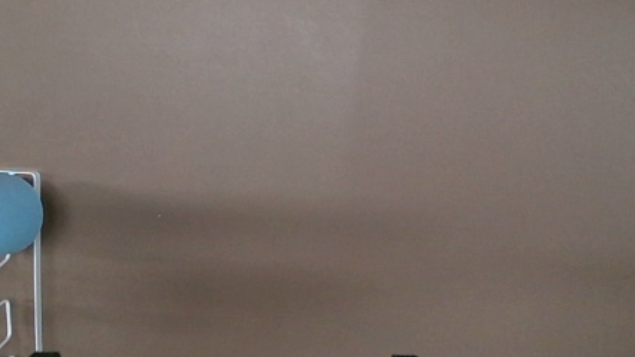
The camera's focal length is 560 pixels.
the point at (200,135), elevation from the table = 0.0 cm.
